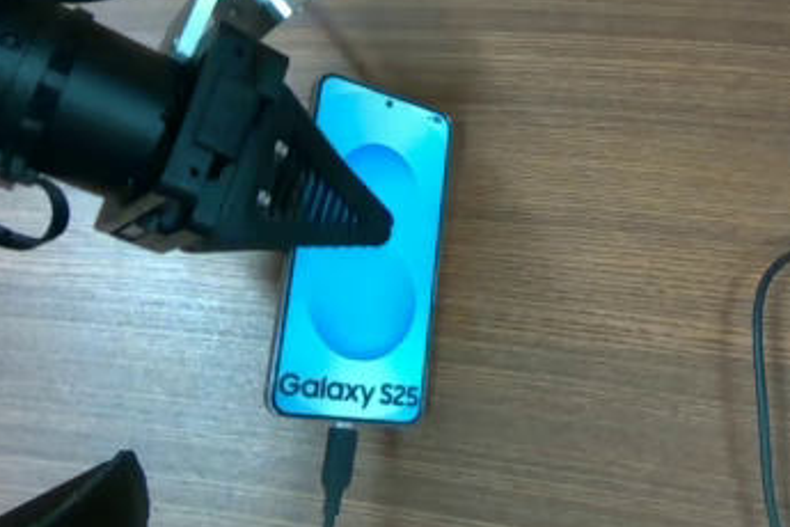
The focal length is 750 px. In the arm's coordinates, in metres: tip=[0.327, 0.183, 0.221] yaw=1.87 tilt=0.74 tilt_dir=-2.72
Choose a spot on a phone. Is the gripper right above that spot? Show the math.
Phone: pixel (353, 344)
Spot straight below the gripper: (568, 476)
Gap right in the picture ≈ -0.091 m
Gap up in the picture ≈ 0.054 m
Picture right, in the arm's axes = (cos(yaw), sin(yaw)) = (cos(1.87), sin(1.87)) = (-0.295, 0.956)
Picture up, in the arm's axes = (-sin(yaw), cos(yaw)) = (-0.956, -0.295)
Move = gap right · picture right + gap up · picture up = -0.091 · (-0.295, 0.956) + 0.054 · (-0.956, -0.295) = (-0.025, -0.103) m
Goal = tip + move = (0.327, 0.183) + (-0.025, -0.103) = (0.302, 0.080) m
Length of the move = √((-0.025)² + (-0.103)²) = 0.106 m
Lined up (within 0.02 m)? 0.106 ≥ 0.02, so no
